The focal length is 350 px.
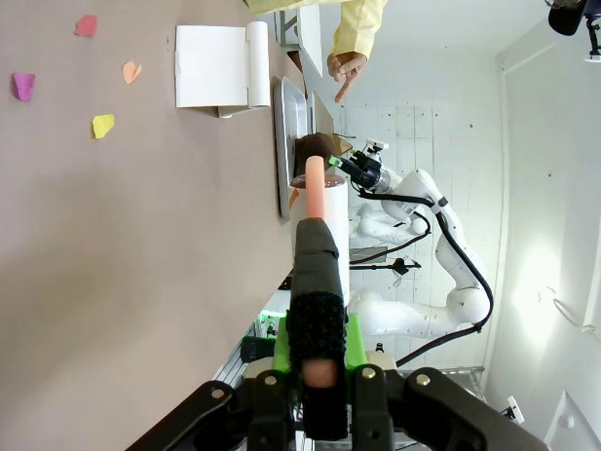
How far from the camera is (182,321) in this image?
380 millimetres

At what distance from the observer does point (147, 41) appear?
30.2 cm

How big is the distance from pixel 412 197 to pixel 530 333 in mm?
2843

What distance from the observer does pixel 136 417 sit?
0.897 ft

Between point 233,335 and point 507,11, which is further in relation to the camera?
point 507,11

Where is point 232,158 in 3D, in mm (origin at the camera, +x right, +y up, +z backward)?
(-107, 106, -538)

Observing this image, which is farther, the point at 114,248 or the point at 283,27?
the point at 283,27

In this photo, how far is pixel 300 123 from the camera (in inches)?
41.52

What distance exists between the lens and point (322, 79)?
408.7 cm

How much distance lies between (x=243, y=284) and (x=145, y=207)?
11.54 inches

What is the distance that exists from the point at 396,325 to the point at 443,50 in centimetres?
377.8

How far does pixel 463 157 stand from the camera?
373.9 cm

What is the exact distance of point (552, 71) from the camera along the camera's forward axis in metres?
2.206

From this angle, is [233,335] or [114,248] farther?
[233,335]

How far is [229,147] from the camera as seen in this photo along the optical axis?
528mm

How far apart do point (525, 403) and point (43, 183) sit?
392.7 centimetres

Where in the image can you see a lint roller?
(322, 205)

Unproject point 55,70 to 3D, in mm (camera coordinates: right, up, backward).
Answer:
(-175, 113, -192)
